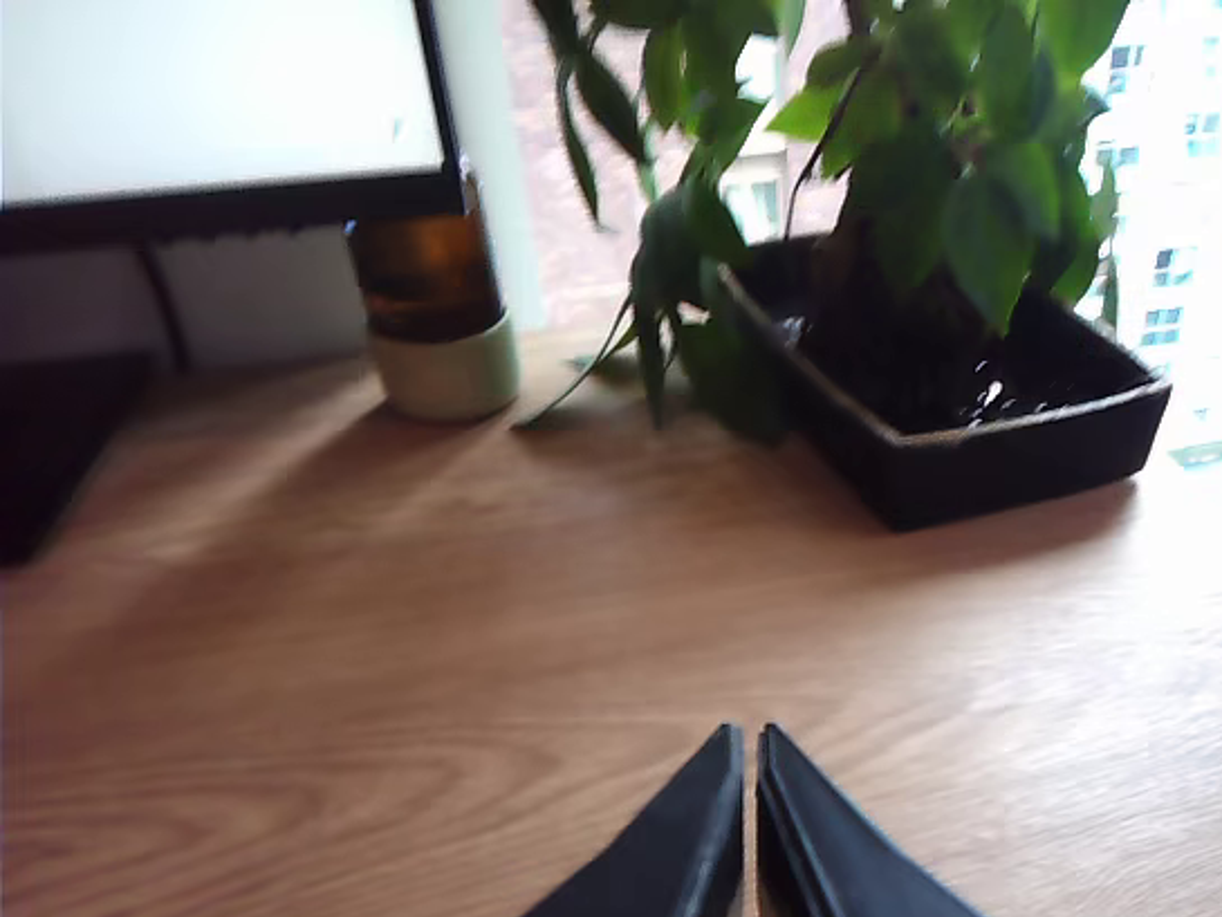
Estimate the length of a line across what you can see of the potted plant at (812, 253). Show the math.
True size ≈ 21.2 cm
Edges: (632, 274), (1113, 218)
Size in the image = √((1113 - 632)² + (274 - 218)²) = 484 px
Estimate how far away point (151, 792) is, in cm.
28.4
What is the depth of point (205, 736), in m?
0.301
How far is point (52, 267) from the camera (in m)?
0.481
